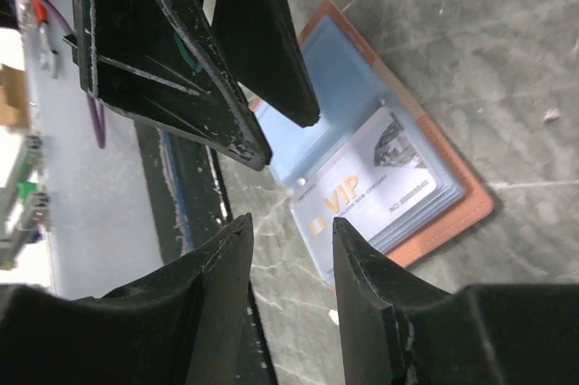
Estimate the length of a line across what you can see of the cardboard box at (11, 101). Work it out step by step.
Physical size ≈ 37.7 cm
Edges: (11, 67), (11, 126)
Size in the image = 126 - 67 = 59 px
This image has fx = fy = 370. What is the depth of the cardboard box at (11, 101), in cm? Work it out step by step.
Depth = focal length · physical size / size in the image = 370 · 37.7 / 59 = 236.4 cm
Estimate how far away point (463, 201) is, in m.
0.175
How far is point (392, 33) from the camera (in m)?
0.206
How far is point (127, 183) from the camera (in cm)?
43.4
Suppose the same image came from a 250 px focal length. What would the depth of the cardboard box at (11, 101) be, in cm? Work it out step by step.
Depth = focal length · physical size / size in the image = 250 · 37.7 / 59 = 159.7 cm
